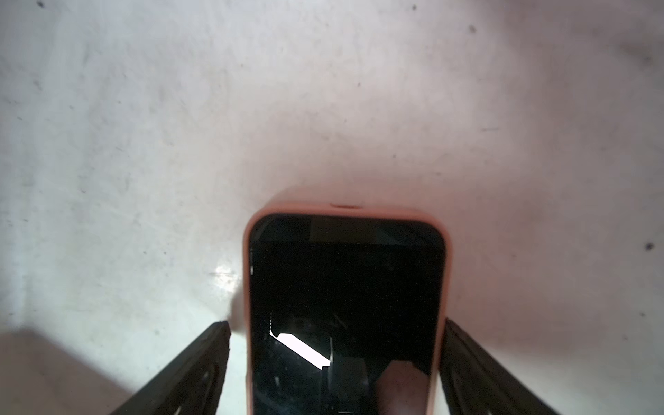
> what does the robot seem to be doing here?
grasping or placing an item on a pale surface
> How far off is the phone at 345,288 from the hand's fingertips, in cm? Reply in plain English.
The fingertips are 2.8 cm from the phone at 345,288.
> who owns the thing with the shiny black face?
can't tell from the photo
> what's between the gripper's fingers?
a black-faced, phone-like thing with a pinkish edge
